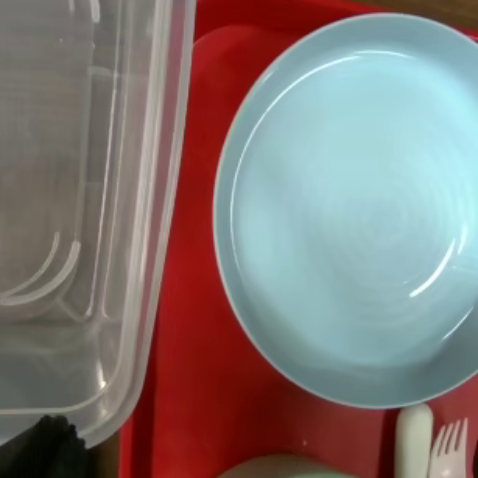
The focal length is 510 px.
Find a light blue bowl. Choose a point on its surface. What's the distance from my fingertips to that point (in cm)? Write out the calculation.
Where the fingertips would meet: pixel (274, 443), depth ≈ 9.5 cm
Light blue bowl: pixel (383, 200), depth ≈ 25.6 cm
Ahead = object depth − fingertip depth = 25.6 − 9.5 = 16.1 cm
Right of the fingertips ≈ 5.4 cm
Down from the fingertips ≈ -6.6 cm
Straight-line distance = √(ahead² + right² + down²) = √(16.1² + 5.4² + (-6.6)²) = 18.2 cm
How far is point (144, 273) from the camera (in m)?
0.122
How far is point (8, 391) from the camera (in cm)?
20.4
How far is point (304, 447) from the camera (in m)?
0.255
